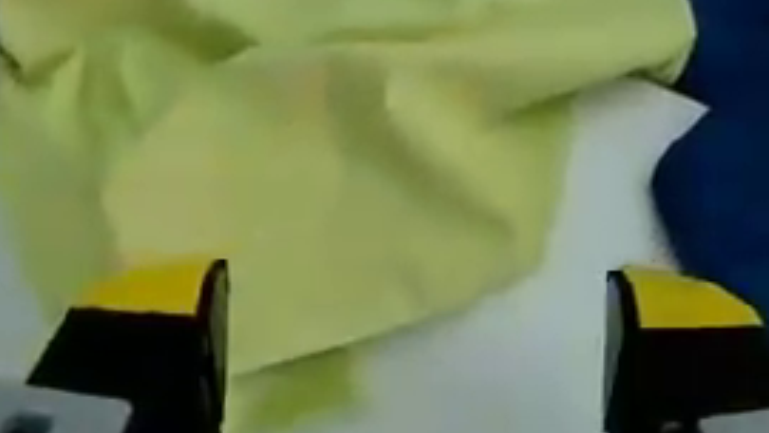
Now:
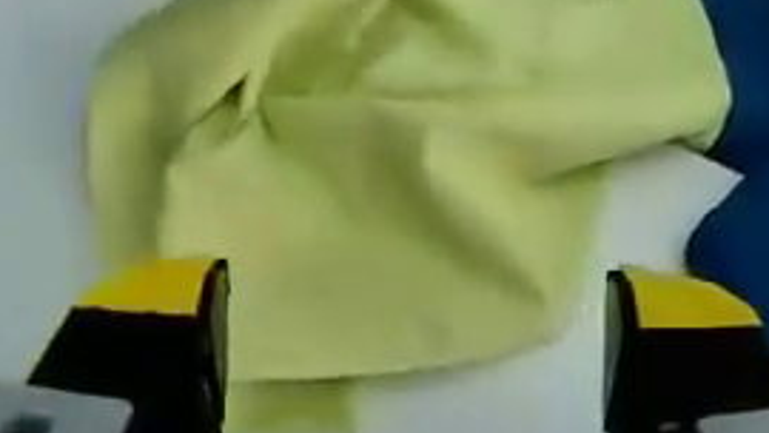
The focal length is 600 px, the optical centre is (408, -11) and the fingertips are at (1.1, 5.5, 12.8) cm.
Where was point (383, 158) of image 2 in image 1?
[346, 100]
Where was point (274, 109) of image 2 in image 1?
[242, 58]
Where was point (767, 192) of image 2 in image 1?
[734, 123]
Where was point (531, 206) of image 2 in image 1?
[496, 143]
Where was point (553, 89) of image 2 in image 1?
[516, 27]
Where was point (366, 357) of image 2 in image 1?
[346, 320]
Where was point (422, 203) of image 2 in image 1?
[388, 145]
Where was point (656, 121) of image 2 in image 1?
[619, 55]
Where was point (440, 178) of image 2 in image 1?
[404, 118]
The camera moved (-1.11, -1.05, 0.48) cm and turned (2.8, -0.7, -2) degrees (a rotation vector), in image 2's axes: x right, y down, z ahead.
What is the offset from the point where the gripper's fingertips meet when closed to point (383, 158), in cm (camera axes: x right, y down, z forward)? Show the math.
In image 1: (346, 100)
Lens distortion: small
Corrected for the turn = (346, 100) rotated by (-2.8, 0.7, 2) degrees = (348, 128)
Parallax in x = 348 − 383 = -35 px
Pixels from centre = 348 − 408 = -60 px
Depth = (focal length × move right − pixels from centre × move ahead) ÷ parallax = (600 × (-1.11) − (-60) × 0.48) ÷ (-35) = (-666 − (-28.8)) ÷ (-35) = -637.2 ÷ (-35) = 18.2 cm
Right of the camera = (x − centre x) × depth ÷ focal length = (383 − 408) × 18.2 ÷ 600 = -0.8 cm
Down from the camera = (y − centre y) × depth ÷ focal length = (158 − (-11)) × 18.2 ÷ 600 = 5.1 cm
From the fingertips = (right, down, depth) − fingertips = (-0.8, 5.1, 18.2) − (1.1, 5.5, 12.8) = (-1.9, -0.4, 5.4) cm
Is that point where the fingertips would close? no
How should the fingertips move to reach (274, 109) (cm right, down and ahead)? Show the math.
In image 1: (242, 58)
Lens distortion: too large to triangulate
Depth ≈ 20.3 cm
Right of the camera ≈ -4.7 cm
Down from the camera ≈ 4.2 cm
From the fingertips = (right, down, depth) − fingertips = (-4.7, 4.2, 20.3) − (1.1, 5.5, 12.8) = (-5.8, -1.3, 7.5) cm
Is that point where the fingertips would close? no
